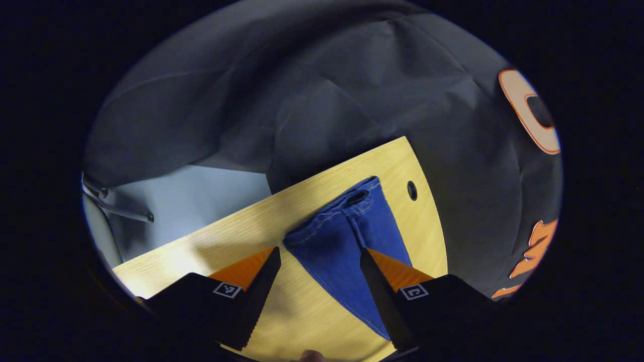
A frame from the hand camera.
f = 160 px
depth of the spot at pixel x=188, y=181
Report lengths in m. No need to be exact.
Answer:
about 0.63 meters
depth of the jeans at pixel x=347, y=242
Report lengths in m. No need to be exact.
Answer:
about 0.21 meters
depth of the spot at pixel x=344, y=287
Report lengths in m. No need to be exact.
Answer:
about 0.19 meters
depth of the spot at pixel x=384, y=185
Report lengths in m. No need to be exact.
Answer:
about 0.31 meters
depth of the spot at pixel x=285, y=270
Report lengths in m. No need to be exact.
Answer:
about 0.15 meters
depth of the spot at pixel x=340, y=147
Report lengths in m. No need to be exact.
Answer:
about 0.59 meters
